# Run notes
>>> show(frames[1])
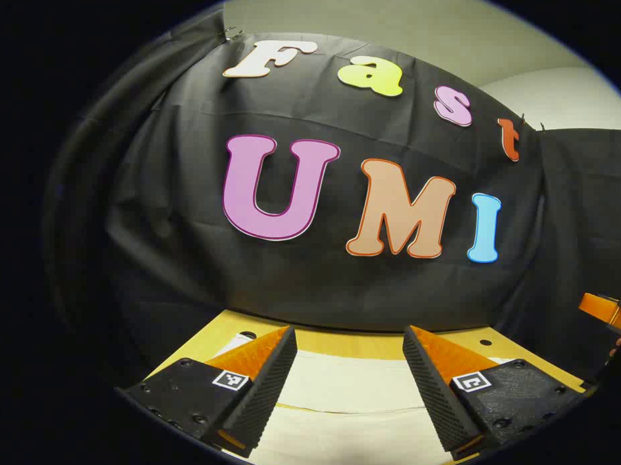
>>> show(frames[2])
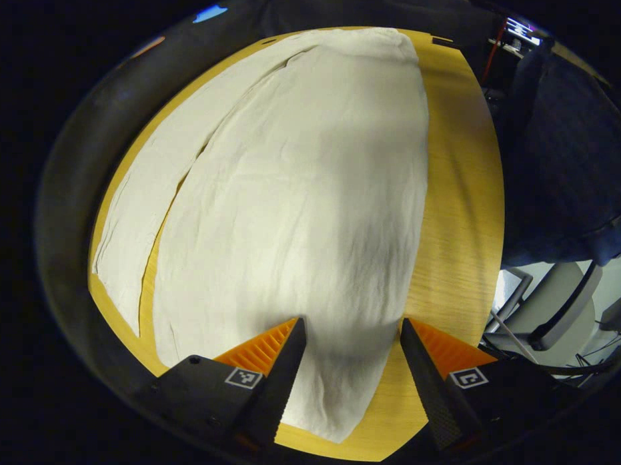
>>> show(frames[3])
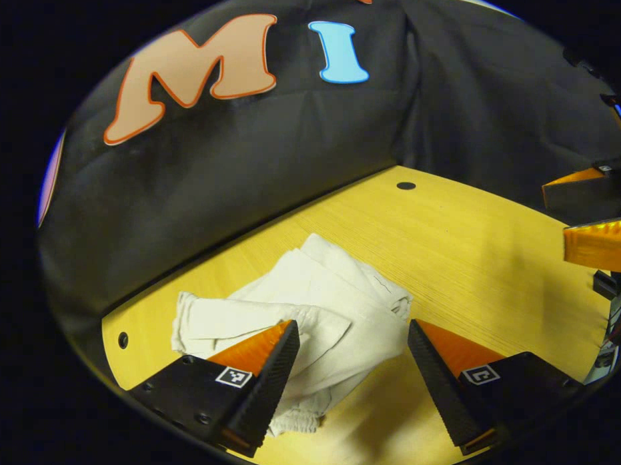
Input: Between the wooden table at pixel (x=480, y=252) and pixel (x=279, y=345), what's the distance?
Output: Around 37.5 cm.
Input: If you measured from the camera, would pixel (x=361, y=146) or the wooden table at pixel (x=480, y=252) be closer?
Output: I'd say the wooden table at pixel (x=480, y=252).
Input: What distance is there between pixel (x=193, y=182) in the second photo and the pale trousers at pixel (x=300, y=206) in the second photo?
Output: They're about 14.4 cm apart.
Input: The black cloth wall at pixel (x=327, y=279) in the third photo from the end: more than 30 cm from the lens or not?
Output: yes
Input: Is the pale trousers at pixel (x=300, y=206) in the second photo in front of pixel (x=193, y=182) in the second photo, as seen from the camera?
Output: yes
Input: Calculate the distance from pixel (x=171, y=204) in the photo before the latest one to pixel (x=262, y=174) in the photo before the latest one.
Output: It's about 13.3 cm.
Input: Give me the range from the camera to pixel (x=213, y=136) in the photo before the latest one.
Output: The depth is 23.2 cm.
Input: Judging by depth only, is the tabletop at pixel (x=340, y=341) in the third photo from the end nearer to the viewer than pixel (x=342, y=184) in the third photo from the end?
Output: no
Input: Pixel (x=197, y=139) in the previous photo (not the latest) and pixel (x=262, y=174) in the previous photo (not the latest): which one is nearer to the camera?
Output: Going with pixel (x=262, y=174) in the previous photo (not the latest).
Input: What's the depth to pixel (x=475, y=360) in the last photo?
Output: It's roughly 5.7 cm from the lens.
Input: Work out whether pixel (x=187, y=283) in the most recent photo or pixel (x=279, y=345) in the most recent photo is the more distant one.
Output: I think pixel (x=187, y=283) in the most recent photo.
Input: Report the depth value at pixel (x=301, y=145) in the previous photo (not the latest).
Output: Maybe 19.0 cm.
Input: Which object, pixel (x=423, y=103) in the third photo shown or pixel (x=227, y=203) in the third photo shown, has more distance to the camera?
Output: Pixel (x=423, y=103) in the third photo shown is farther.
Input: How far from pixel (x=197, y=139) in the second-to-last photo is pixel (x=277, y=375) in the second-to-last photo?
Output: Just about 30.5 cm.
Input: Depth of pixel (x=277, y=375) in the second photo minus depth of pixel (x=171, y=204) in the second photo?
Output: Something like -14.2 cm.
